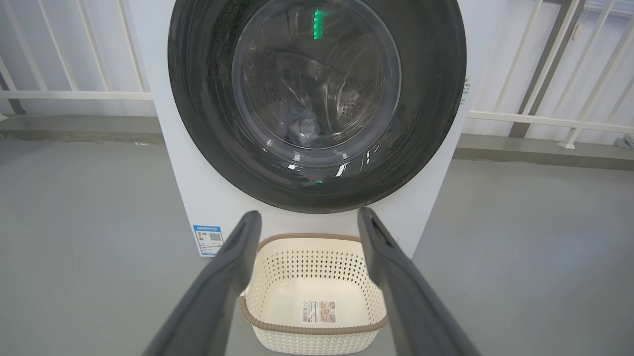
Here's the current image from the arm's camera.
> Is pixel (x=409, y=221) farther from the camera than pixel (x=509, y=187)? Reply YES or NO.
NO.
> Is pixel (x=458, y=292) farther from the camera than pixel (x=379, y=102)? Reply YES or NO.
YES.
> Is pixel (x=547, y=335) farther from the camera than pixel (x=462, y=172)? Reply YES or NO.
NO.
